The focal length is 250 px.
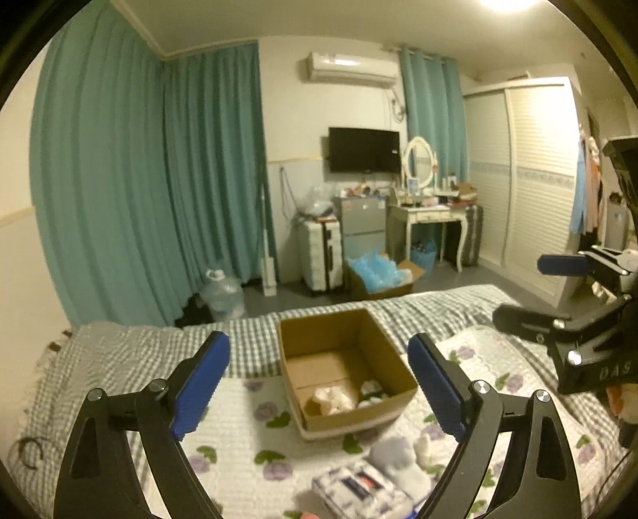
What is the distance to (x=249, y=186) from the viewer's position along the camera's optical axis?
204.4 cm

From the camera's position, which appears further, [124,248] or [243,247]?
[243,247]

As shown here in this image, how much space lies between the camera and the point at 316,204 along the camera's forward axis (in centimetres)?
189.0

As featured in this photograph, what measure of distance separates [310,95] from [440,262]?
6.970 feet

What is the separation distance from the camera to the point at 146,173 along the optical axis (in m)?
1.361

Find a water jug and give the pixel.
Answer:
[223, 296]

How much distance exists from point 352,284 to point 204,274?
4.468 feet

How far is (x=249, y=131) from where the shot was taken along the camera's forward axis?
187.3cm

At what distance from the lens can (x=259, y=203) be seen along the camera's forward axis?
6.955ft

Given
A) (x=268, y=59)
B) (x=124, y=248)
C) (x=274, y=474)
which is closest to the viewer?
(x=274, y=474)

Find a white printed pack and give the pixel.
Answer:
(359, 489)

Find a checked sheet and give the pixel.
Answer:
(131, 359)

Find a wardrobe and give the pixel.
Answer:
(530, 180)

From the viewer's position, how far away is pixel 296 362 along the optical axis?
0.483 meters

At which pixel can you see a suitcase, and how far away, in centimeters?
(321,256), 192.8 centimeters

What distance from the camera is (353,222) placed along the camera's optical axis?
1.902 metres

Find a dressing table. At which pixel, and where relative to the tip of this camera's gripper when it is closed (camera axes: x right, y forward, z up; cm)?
[430, 220], offset (99.5, 184.5, 45.6)

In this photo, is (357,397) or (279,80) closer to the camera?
(357,397)

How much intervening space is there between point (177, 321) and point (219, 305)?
0.483 metres

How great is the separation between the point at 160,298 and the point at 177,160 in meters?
1.185

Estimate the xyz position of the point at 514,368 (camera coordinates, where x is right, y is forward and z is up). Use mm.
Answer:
(413, 359, -210)

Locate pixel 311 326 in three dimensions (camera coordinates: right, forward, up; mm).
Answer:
(-13, 473, -114)

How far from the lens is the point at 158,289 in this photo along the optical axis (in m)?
1.452
